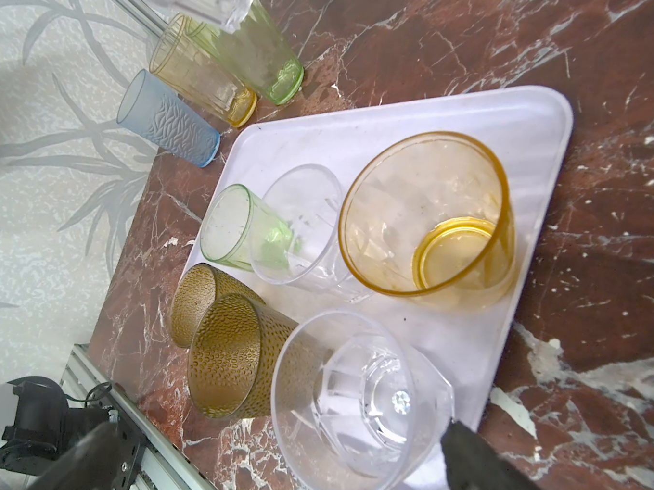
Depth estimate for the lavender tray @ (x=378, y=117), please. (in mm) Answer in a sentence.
The estimated depth of the lavender tray @ (x=378, y=117) from the camera is 330 mm.
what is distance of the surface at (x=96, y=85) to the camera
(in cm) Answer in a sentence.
The z-distance from the camera to the surface at (x=96, y=85) is 66.9 cm.
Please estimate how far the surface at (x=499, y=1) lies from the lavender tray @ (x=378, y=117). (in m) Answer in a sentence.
The 3D distance between the surface at (x=499, y=1) and the lavender tray @ (x=378, y=117) comes to 0.124 m.
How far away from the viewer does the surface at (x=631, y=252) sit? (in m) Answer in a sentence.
Measured from the camera, the surface at (x=631, y=252) is 0.201 m away.
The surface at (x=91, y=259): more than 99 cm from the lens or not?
Nope.
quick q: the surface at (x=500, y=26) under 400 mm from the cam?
Yep.
